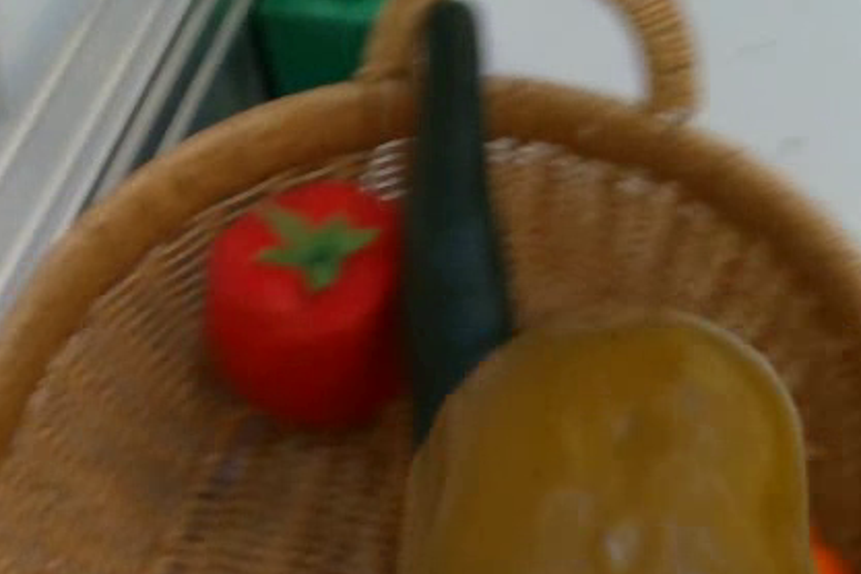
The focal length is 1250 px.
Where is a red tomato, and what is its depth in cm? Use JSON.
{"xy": [302, 316], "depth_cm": 37.9}
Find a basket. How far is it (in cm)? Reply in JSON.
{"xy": [120, 568], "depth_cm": 39.9}
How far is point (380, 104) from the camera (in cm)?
41.9
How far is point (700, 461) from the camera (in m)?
0.144
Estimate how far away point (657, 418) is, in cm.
14.7
